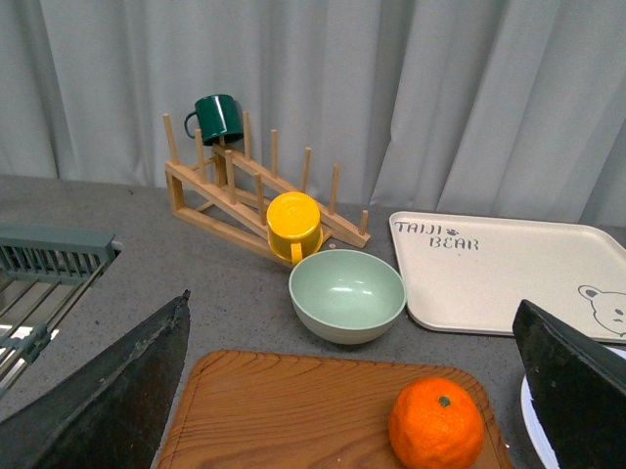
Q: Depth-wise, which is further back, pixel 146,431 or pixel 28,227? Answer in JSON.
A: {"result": "pixel 28,227"}
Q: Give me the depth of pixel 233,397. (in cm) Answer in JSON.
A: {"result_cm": 37.8}
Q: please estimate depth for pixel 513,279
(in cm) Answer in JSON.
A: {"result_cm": 58.0}
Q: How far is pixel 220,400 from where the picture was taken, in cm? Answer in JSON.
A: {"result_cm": 37.4}
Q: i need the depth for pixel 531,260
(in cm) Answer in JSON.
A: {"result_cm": 63.0}
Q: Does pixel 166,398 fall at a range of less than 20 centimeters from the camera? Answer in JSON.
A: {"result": true}
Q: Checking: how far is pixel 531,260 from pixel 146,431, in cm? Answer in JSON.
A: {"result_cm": 67.5}
